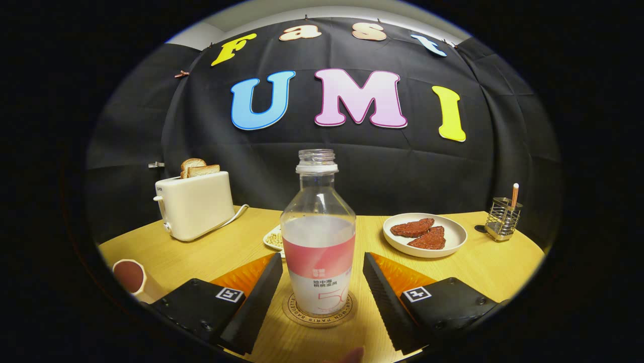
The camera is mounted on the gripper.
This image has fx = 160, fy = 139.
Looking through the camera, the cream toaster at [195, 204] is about 29.7cm away.
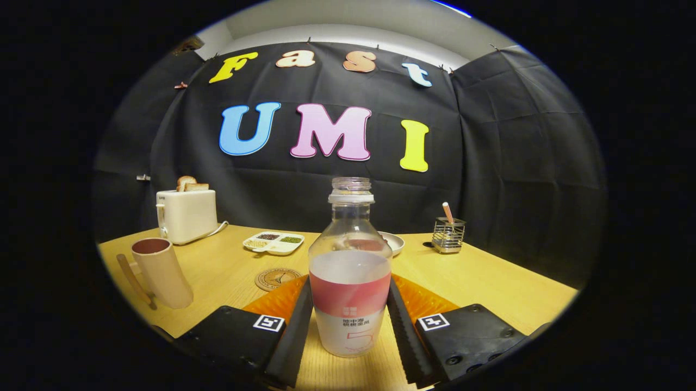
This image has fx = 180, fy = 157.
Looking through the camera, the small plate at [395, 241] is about 50.0cm away.
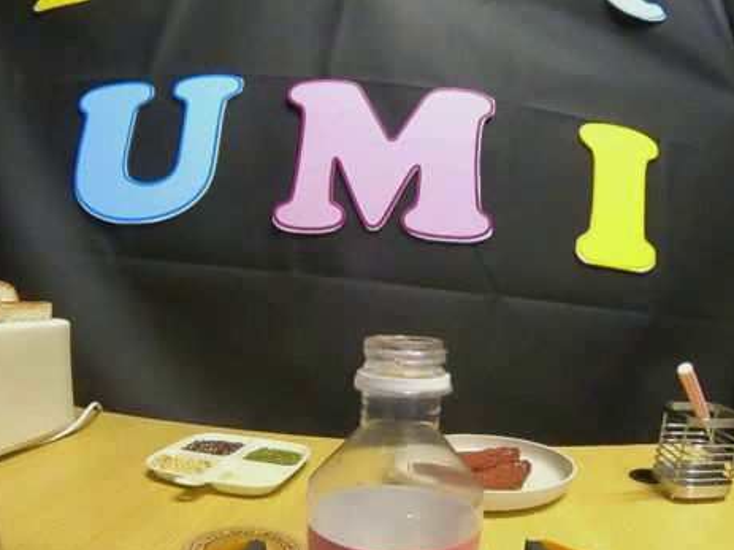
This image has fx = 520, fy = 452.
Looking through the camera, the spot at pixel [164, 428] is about 60.8cm away.
